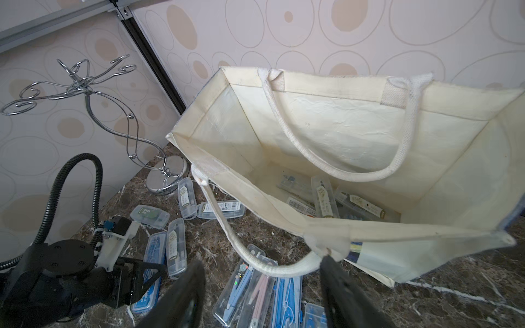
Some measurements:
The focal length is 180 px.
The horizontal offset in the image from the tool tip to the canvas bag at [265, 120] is 0.5 centimeters to the right.
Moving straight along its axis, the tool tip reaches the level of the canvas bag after 29.2 centimeters.
